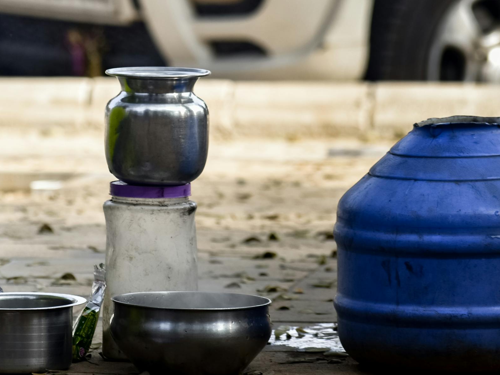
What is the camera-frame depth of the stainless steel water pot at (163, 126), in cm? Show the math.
Opposite edges: (156, 67), (156, 185)
Physical size across the view: about 22.0 cm
Apparent size = 185 - 67 = 118 px
Focal length: about 3150 px
Distance from the camera = focal length * physical size / apparent size = 3150 * 22.0 / 118 = 587.3 cm
